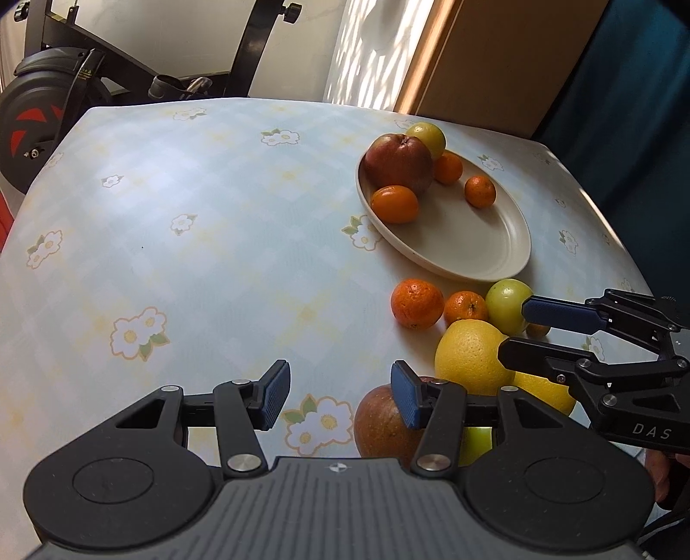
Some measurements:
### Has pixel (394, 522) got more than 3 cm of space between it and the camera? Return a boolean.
true

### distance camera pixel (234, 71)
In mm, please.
598

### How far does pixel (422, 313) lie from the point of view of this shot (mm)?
216

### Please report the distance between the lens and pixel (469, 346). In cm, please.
18.8

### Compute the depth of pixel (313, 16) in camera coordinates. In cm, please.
71.4

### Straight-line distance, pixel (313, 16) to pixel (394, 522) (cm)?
111.4

